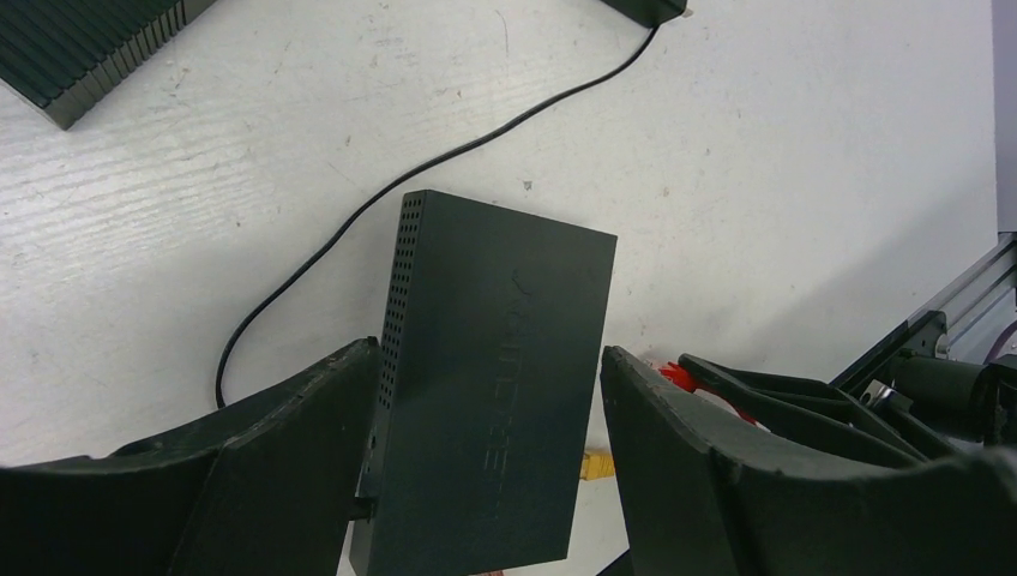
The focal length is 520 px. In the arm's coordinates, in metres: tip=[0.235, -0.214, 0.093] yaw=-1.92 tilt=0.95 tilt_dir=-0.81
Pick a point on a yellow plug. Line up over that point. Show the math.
Yellow plug: at (599, 462)
Spot straight below the gripper: (412, 328)
Gap right in the picture ≈ 0.105 m
Gap up in the picture ≈ -0.078 m
Picture right, in the arm's axes = (cos(yaw), sin(yaw)) = (cos(-1.92), sin(-1.92)) = (-0.342, -0.940)
Picture up, in the arm's axes = (-sin(yaw), cos(yaw)) = (0.940, -0.342)
Move = gap right · picture right + gap up · picture up = 0.105 · (-0.342, -0.940) + (-0.078) · (0.940, -0.342) = (-0.109, -0.072) m
Goal = tip + move = (0.235, -0.214) + (-0.109, -0.072) = (0.126, -0.286) m
Distance to move = √((-0.109)² + (-0.072)²) = 0.131 m
Lined up already (within 0.02 m)? 0.131 ≥ 0.02, so no
